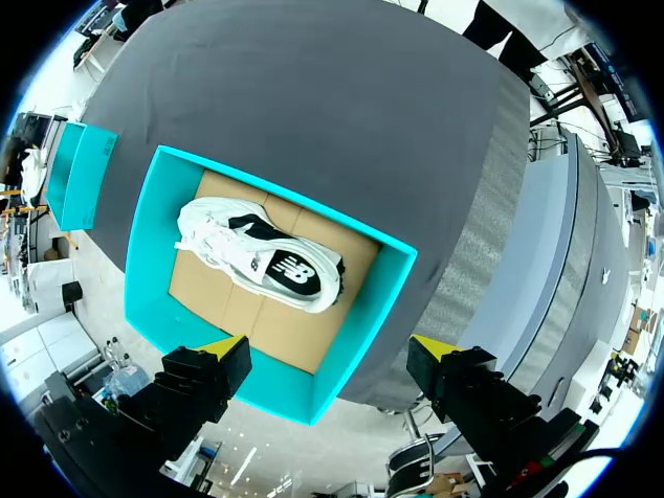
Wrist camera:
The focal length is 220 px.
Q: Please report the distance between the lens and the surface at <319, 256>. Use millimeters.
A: I'd estimate 288 mm.
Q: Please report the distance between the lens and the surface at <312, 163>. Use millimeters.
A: I'd estimate 353 mm.
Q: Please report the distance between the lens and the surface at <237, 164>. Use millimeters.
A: I'd estimate 353 mm.
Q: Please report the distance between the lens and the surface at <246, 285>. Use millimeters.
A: I'd estimate 273 mm.
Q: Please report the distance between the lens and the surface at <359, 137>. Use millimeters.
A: I'd estimate 347 mm.
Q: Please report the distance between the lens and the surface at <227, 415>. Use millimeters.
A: I'd estimate 1296 mm.
